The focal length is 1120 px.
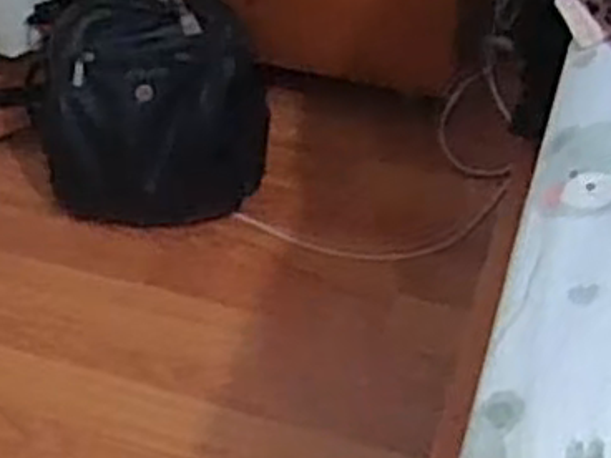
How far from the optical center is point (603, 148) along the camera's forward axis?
31.21 inches

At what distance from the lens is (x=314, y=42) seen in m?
1.476

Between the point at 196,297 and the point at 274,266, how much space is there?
102 mm

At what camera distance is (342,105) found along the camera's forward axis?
60.48 inches

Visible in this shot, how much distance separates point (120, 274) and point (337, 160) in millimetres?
318

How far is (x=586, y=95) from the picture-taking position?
838mm

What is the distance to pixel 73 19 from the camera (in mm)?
1333

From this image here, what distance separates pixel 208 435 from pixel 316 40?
0.551 meters

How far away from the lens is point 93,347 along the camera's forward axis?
4.257 feet

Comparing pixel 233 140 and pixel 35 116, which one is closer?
pixel 233 140

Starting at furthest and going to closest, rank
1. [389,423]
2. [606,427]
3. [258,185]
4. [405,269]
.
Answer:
[258,185] > [405,269] > [389,423] > [606,427]

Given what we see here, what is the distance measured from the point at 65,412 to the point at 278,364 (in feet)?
0.780

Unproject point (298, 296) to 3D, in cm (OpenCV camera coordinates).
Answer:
(-0.9, 8.0, 132.8)

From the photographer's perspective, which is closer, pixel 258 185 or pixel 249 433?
pixel 249 433

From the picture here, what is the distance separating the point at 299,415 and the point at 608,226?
55.5 cm

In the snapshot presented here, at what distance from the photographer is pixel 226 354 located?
128.3cm

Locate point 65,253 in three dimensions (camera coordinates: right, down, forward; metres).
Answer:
(-0.294, 0.029, 1.382)

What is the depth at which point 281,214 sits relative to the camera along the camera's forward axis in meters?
1.415

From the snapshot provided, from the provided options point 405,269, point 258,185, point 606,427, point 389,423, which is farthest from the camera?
point 258,185

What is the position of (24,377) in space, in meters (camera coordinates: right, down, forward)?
(-0.314, 0.166, 1.262)

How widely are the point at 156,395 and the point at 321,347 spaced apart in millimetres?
190

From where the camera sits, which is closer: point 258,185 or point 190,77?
point 190,77

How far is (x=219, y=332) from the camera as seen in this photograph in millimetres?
1307
